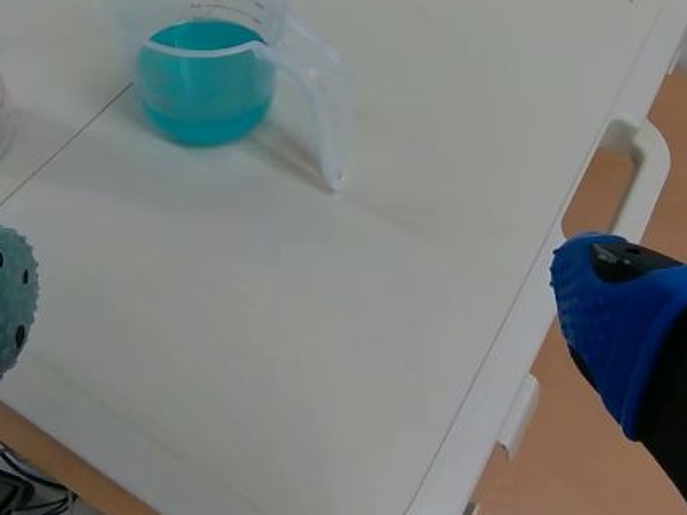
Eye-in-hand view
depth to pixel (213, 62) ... 29.3 cm.
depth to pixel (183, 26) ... 36.1 cm.
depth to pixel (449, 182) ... 35.9 cm.
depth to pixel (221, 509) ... 27.2 cm.
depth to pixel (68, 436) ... 28.1 cm.
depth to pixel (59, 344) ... 29.9 cm.
